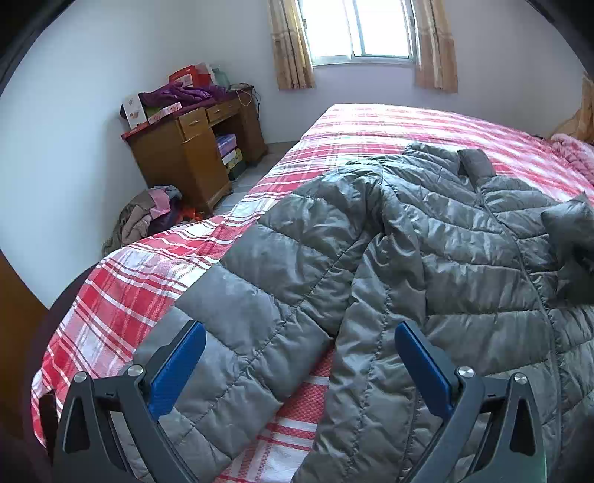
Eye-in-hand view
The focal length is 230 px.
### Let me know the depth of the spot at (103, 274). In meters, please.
I'd say 0.292 meters.

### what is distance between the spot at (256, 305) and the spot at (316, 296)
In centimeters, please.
About 5.6 centimeters.

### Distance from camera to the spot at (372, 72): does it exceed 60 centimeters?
yes

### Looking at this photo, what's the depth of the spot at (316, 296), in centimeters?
20.4 centimeters, roughly.

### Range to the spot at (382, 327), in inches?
6.5 inches or so.

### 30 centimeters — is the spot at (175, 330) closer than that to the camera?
yes

